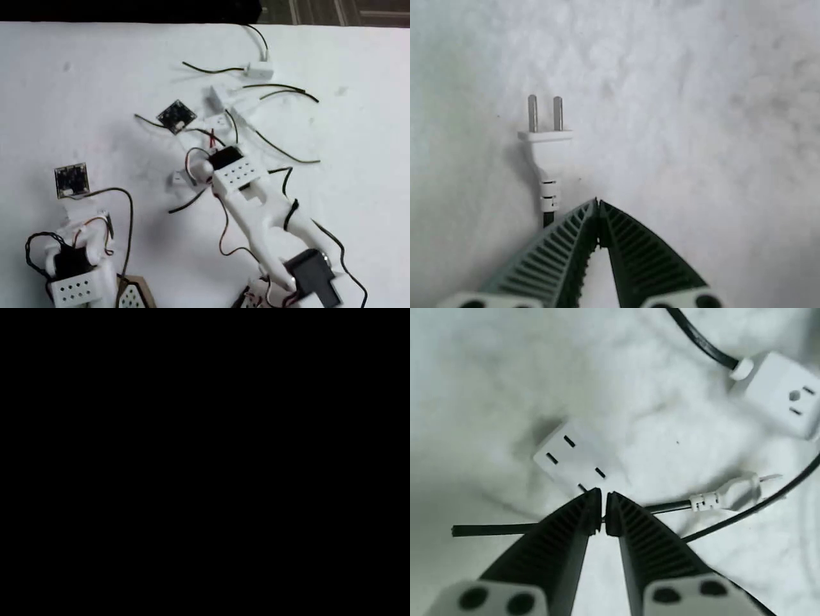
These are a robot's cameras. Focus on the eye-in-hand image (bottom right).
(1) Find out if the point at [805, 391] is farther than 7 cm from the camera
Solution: Yes.
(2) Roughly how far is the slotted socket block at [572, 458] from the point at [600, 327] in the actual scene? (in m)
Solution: 0.074 m.
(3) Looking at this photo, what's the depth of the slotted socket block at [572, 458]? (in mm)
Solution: 143 mm.
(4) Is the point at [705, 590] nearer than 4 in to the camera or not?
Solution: Yes.
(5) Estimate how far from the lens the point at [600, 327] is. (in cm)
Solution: 15.8 cm.
